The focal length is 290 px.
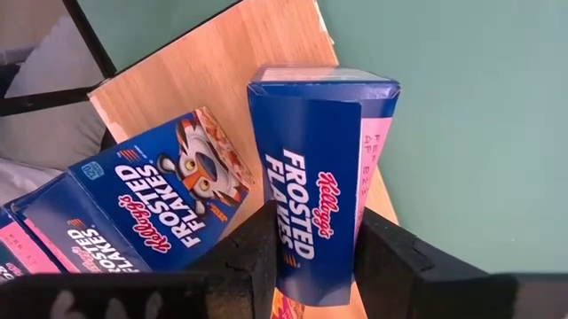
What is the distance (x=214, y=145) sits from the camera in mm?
201

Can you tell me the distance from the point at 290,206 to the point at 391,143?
0.184 metres

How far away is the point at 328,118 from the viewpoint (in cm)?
7.1

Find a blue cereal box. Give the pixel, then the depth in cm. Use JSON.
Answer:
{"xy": [320, 168], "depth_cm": 7.7}

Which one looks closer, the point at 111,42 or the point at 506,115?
the point at 506,115

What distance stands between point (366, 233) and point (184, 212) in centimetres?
10.2

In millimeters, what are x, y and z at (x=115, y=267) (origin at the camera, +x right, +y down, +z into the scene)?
(-71, 44, 118)

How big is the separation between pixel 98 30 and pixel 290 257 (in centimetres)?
29.7

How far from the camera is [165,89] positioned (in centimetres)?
21.7

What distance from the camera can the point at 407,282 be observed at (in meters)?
0.059

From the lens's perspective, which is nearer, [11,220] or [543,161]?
[11,220]

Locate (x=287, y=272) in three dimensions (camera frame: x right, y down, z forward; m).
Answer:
(0.000, 0.035, 0.092)

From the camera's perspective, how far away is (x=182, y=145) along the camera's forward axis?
0.170m

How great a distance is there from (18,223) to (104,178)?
41mm

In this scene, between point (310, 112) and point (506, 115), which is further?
point (506, 115)

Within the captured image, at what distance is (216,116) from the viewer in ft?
0.713

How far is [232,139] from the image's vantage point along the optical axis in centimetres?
22.2

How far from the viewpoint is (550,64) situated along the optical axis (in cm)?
19.5
